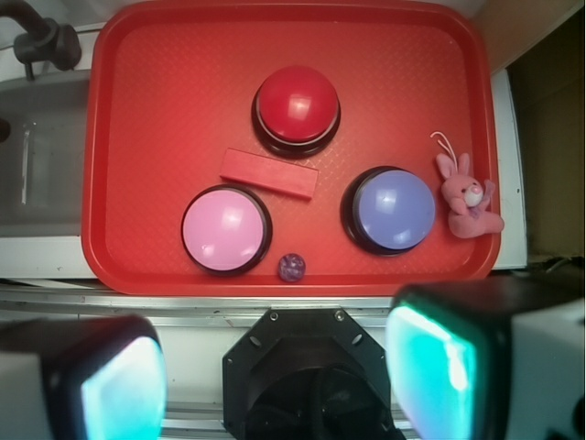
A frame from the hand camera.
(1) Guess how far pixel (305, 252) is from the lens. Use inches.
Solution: about 11.7 in
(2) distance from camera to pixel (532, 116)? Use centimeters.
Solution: about 30.4 cm
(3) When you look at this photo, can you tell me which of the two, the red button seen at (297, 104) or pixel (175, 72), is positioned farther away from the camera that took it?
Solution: pixel (175, 72)
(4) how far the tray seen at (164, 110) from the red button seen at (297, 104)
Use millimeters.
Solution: about 138 mm
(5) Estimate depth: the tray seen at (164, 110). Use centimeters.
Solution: about 30.1 cm
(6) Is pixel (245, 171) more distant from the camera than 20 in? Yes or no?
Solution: no
